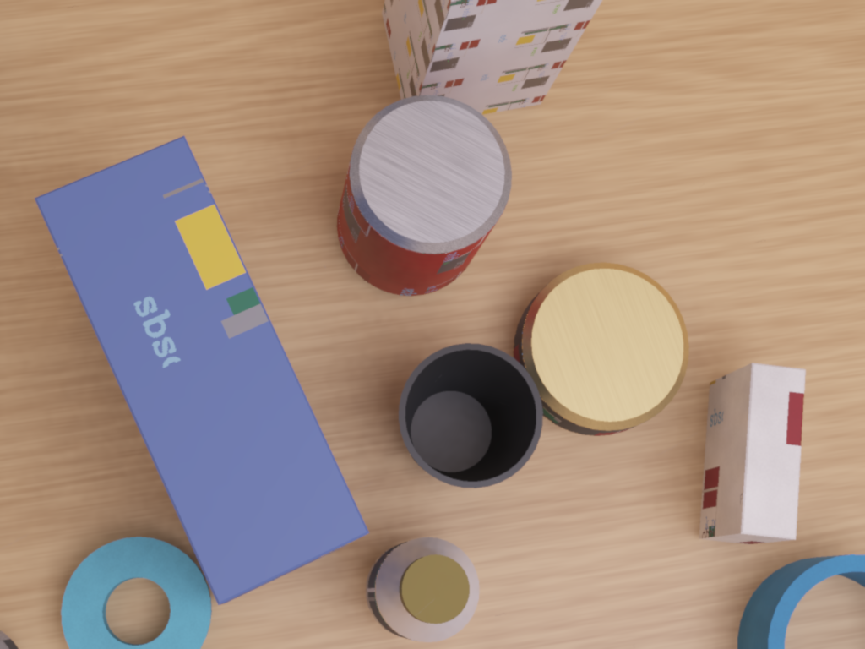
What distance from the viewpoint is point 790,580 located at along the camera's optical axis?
30.09 inches

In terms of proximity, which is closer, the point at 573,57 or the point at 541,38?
the point at 541,38

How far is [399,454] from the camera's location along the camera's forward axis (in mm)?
795

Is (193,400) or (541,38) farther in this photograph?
(541,38)

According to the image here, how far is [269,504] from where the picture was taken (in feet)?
1.938

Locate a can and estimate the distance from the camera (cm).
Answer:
(421, 193), 70.6 cm

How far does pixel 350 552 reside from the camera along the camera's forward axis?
0.784 m

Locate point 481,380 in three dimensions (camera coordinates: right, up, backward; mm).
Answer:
(24, -28, -773)

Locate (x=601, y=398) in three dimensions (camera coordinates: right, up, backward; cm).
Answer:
(8.4, -3.6, -77.6)

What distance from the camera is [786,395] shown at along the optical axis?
2.460 feet

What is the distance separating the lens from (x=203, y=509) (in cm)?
58.7

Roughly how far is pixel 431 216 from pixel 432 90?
0.092 metres

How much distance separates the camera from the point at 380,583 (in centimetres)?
71.4

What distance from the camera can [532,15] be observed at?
2.262 ft

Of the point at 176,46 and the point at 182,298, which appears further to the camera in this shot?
the point at 176,46

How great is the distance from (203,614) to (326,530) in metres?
0.185

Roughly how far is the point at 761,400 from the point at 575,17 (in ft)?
0.660

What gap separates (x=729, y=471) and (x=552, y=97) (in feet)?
0.722
